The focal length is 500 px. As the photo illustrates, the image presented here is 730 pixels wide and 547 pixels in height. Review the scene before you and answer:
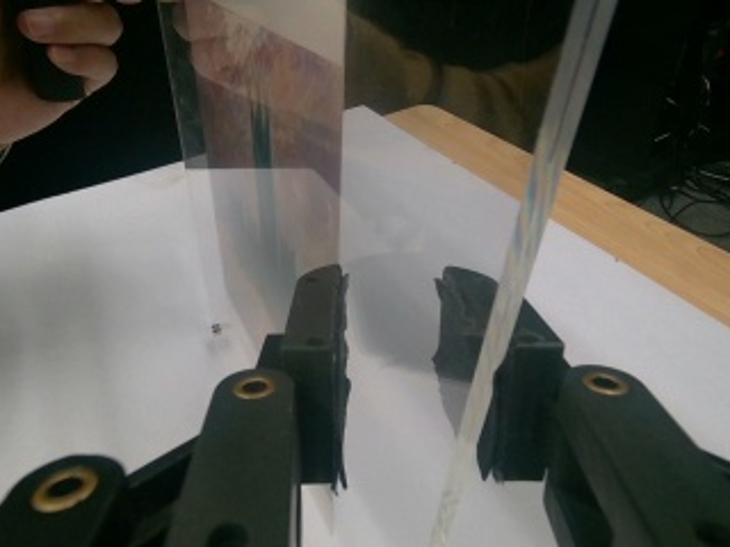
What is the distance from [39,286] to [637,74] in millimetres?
1629

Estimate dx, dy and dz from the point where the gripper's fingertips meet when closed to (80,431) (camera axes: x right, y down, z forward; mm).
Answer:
(-178, 89, 182)

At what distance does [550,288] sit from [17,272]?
17.37 inches

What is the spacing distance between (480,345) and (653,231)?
44.1 centimetres

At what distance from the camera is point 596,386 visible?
0.234 feet

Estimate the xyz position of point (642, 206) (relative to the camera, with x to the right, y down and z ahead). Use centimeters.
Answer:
(91.7, -22.3, 165.2)

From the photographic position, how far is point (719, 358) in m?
0.306

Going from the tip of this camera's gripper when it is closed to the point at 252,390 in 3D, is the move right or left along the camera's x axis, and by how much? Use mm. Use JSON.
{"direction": "left", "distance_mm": 23}

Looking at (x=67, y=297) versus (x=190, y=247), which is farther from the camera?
(x=190, y=247)

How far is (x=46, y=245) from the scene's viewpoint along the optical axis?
1.479 ft

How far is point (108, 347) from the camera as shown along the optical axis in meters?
0.346

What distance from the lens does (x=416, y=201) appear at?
0.242ft

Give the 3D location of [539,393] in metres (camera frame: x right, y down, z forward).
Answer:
(0.027, 0.019, 0.078)

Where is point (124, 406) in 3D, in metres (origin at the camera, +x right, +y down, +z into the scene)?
(-0.151, 0.084, 0.307)

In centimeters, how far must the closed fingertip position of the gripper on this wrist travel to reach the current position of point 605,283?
30.1

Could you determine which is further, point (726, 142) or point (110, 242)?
point (726, 142)

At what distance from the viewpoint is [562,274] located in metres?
0.375

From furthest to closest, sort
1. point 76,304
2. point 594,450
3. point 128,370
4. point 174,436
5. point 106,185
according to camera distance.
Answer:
point 106,185 > point 76,304 > point 128,370 > point 174,436 > point 594,450

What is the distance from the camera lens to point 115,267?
416 millimetres

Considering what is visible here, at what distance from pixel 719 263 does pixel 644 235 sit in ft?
0.193

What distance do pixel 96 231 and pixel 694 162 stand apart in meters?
1.936

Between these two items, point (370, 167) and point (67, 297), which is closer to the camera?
point (370, 167)

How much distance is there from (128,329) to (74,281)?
91 millimetres

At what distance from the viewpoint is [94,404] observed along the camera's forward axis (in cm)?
31.0

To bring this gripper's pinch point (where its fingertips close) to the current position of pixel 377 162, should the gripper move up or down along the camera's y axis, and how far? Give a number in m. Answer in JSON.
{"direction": "up", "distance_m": 0.024}

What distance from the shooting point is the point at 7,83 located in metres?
0.240

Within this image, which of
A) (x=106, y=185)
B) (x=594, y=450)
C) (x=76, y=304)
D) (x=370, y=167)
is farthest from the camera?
(x=106, y=185)
